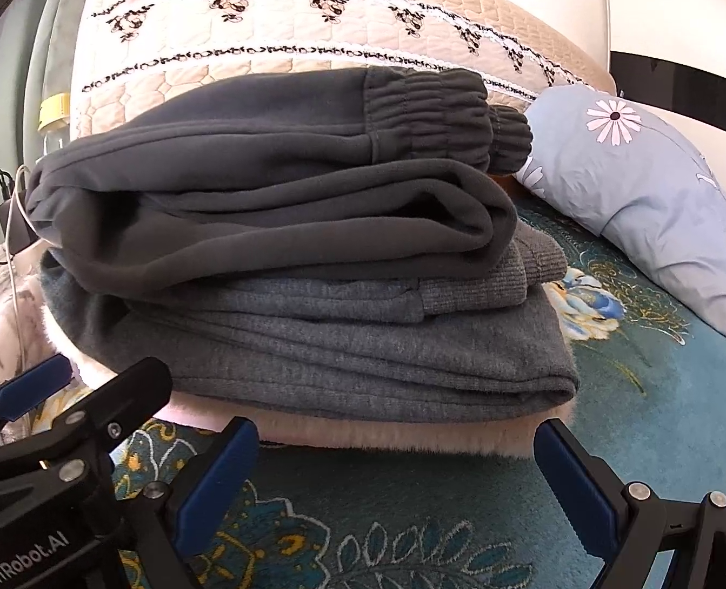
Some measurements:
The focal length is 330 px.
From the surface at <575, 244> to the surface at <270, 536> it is 62.6 cm.
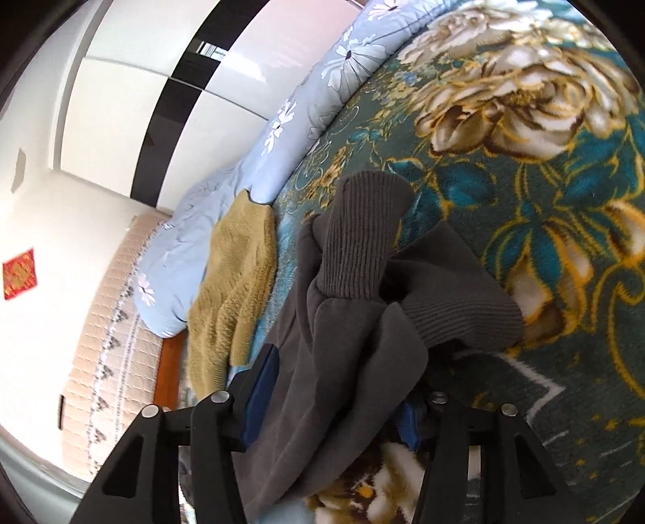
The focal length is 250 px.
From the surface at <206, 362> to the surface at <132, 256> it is 132.4 cm.
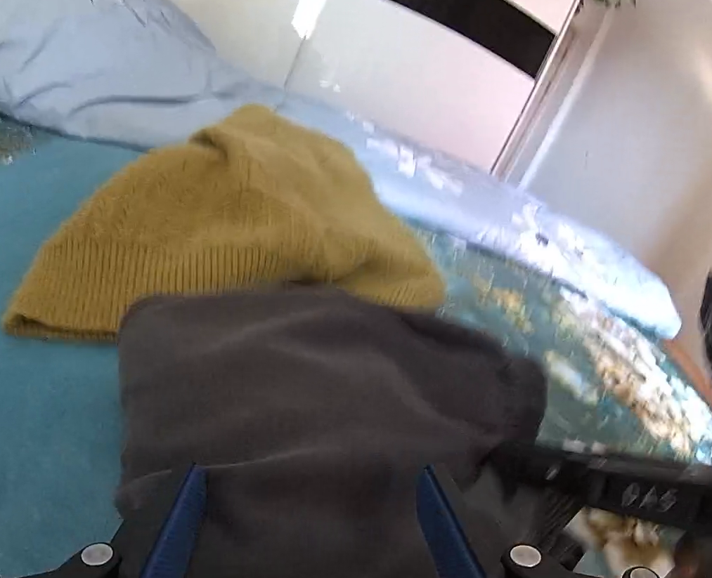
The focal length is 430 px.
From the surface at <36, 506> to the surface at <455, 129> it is 205.3 cm.
